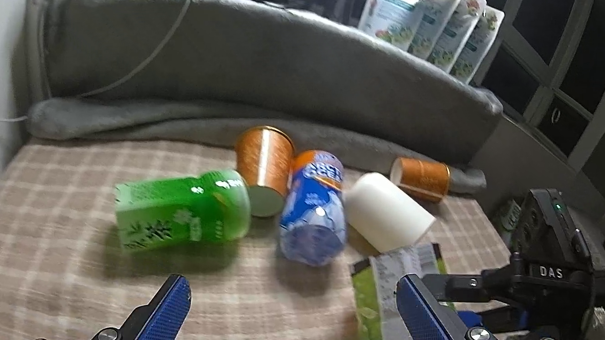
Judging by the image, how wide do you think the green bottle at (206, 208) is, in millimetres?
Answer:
Side to side, the width of the green bottle at (206, 208) is about 53mm.
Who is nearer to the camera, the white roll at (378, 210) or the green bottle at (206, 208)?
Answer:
Between the white roll at (378, 210) and the green bottle at (206, 208), the one more in the foreground is the green bottle.
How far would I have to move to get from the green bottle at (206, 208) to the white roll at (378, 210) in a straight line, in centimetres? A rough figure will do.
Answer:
Measured in 3D, the distance from the green bottle at (206, 208) to the white roll at (378, 210) is 17cm.
